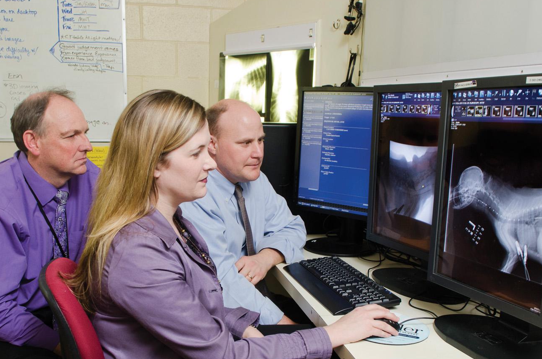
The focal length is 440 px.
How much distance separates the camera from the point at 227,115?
160cm

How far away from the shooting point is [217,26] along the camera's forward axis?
290 cm

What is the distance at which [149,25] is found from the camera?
2877 mm

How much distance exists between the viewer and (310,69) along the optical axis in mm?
2316

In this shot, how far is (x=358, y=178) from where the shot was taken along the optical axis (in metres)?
1.60

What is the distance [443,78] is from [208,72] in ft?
6.05

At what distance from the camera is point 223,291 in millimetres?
1367

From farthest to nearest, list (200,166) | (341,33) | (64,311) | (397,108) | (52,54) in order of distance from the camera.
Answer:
1. (52,54)
2. (341,33)
3. (397,108)
4. (200,166)
5. (64,311)

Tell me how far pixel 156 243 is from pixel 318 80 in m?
1.60

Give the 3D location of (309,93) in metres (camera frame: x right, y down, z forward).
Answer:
(0.15, -0.34, 1.75)

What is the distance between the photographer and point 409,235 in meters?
1.31

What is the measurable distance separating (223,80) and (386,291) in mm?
2018

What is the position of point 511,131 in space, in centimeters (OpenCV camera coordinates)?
(51, -10, 92)

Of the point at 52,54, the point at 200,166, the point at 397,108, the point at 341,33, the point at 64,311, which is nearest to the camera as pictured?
the point at 64,311

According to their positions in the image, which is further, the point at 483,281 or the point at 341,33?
the point at 341,33

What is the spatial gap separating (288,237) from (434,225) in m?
0.64

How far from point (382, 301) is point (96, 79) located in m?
2.31

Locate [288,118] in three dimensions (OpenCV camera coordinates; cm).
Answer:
(10, -34, 245)

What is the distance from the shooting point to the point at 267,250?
156 cm

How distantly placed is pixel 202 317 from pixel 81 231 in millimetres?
995

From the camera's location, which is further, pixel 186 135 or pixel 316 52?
pixel 316 52

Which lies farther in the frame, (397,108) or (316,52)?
(316,52)

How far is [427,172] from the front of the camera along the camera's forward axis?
4.10ft
